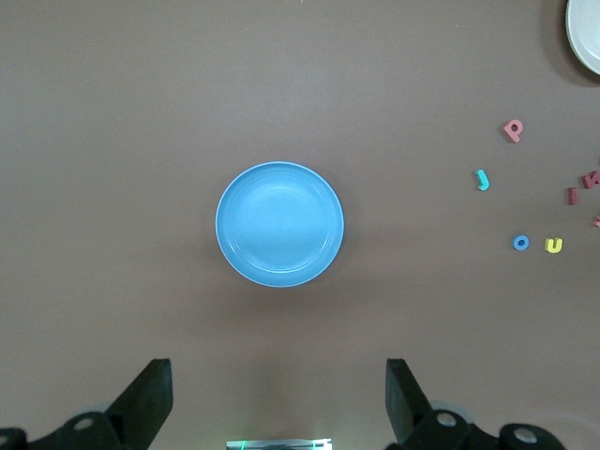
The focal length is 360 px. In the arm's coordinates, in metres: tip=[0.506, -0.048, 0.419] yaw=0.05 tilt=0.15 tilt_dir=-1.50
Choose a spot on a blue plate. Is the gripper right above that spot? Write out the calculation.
Blue plate: at (279, 217)
Spot straight below the gripper: (295, 206)
Offset right in the picture ≈ -0.024 m
Offset up in the picture ≈ -0.019 m
Picture right, in the arm's axes = (cos(yaw), sin(yaw)) = (cos(0.05), sin(0.05)) = (0.999, 0.050)
Picture up, in the arm's axes = (-sin(yaw), cos(yaw)) = (-0.050, 0.999)
Move = offset right × picture right + offset up × picture up = -0.024 × (0.999, 0.050) + (-0.019) × (-0.050, 0.999) = (-0.023, -0.020) m
New position = tip + move = (0.506, -0.048) + (-0.023, -0.020) = (0.483, -0.068) m
Distance to move = √((-0.023)² + (-0.020)²) = 0.030 m
Lined up (within 0.02 m)? 0.030 ≥ 0.02, so no
